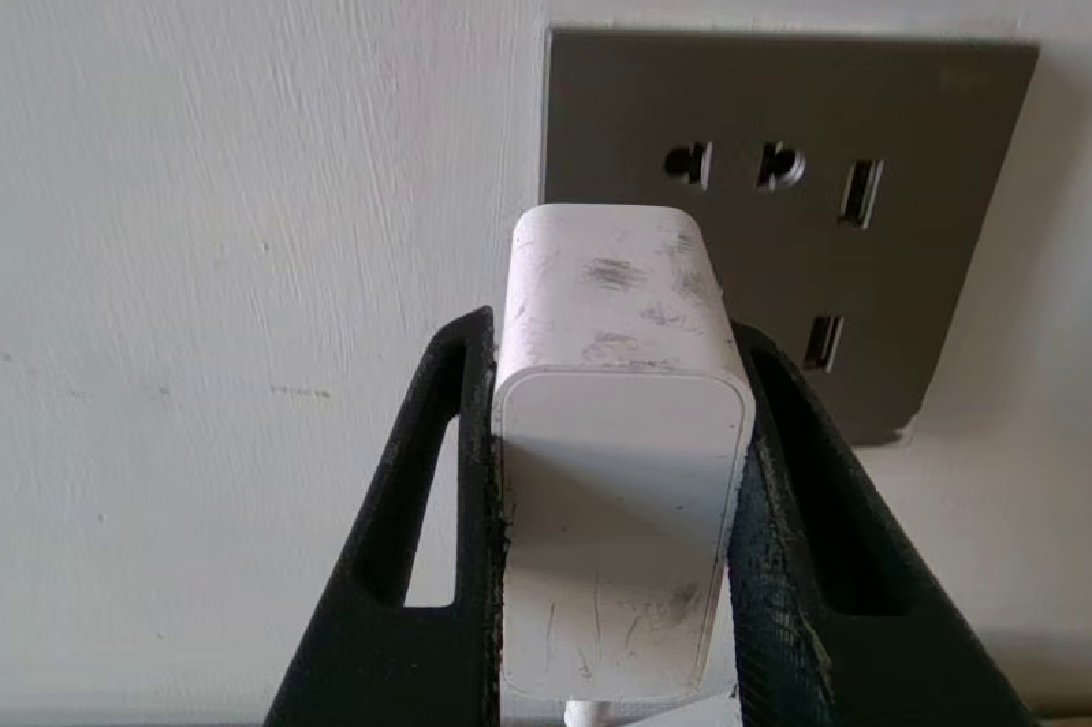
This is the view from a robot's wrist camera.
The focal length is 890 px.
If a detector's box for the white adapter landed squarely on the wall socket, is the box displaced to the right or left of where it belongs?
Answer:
Right.
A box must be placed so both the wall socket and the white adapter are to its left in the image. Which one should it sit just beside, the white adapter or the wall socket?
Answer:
The wall socket.
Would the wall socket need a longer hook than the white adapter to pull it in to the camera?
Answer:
Yes.
